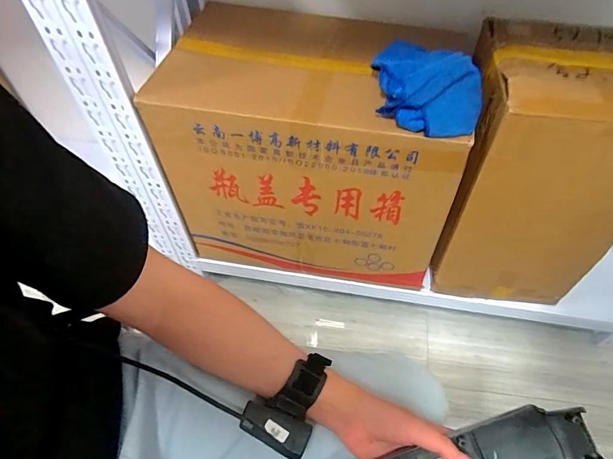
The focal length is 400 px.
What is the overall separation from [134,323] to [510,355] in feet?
3.238

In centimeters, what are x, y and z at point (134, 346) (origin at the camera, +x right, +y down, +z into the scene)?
(-18.5, 12.8, 44.0)

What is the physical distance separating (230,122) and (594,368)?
1079 millimetres

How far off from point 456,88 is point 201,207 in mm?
568

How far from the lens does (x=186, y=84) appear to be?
29.54 inches

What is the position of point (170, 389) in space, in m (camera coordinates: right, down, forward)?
(-0.141, 0.168, 0.416)

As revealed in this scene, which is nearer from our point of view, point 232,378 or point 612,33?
point 232,378

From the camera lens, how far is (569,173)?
2.222ft

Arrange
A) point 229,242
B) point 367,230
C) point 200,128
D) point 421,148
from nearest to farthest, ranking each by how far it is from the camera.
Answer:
1. point 421,148
2. point 200,128
3. point 367,230
4. point 229,242

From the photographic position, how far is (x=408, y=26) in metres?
0.910

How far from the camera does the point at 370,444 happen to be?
0.390m

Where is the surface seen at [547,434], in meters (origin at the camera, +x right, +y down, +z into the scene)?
(0.241, 0.205, 0.364)

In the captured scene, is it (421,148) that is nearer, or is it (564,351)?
(421,148)

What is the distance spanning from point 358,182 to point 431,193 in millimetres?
143

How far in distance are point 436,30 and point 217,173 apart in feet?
1.916

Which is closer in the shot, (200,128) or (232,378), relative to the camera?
(232,378)

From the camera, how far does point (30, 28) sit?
674mm

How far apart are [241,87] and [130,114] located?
0.200 m

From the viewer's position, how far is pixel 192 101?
71.6cm

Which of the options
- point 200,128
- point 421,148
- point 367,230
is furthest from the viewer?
point 367,230

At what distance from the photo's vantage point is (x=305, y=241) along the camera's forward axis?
923mm

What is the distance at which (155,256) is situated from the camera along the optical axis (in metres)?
0.375

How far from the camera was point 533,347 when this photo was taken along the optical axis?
1.020m
